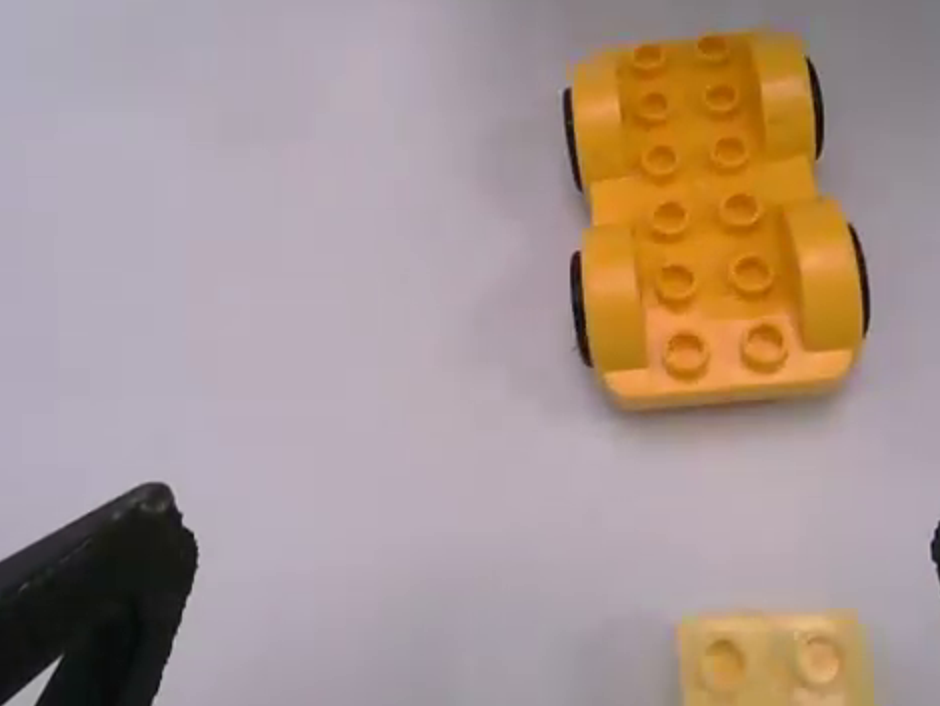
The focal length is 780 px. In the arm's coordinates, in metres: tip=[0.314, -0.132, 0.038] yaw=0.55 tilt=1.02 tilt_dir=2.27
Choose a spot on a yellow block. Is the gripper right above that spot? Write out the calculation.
Yellow block: pixel (759, 665)
Spot straight below the gripper: (646, 604)
Error right in the image ≈ 0.020 m
Error up in the image ≈ -0.013 m
Image right, in the arm's axes = (cos(yaw), sin(yaw)) = (cos(0.55), sin(0.55)) = (0.853, 0.523)
Image up, in the arm's axes = (-sin(yaw), cos(yaw)) = (-0.523, 0.853)
Move = error right × image right + error up × image up = 0.020 × (0.853, 0.523) + (-0.013) × (-0.523, 0.853) = (0.024, -0.001) m
Goal = tip + move = (0.314, -0.132) + (0.024, -0.001) = (0.338, -0.133) m
Distance to move = √(0.024² + (-0.001)²) = 0.024 m
Lined up (within 0.02 m)? 0.024 ≥ 0.02, so no
